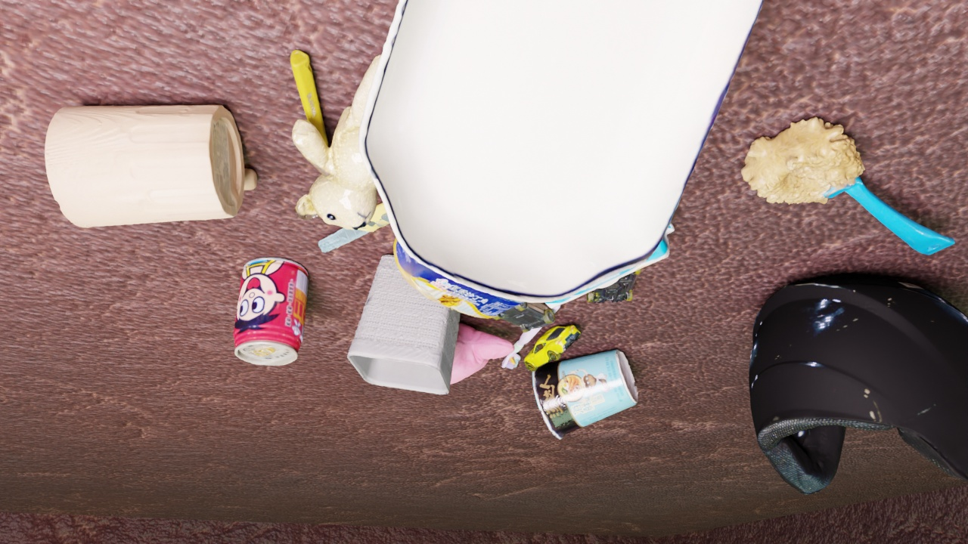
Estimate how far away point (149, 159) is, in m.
0.463
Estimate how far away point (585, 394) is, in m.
0.902
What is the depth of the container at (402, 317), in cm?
69.4
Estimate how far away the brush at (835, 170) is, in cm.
58.3
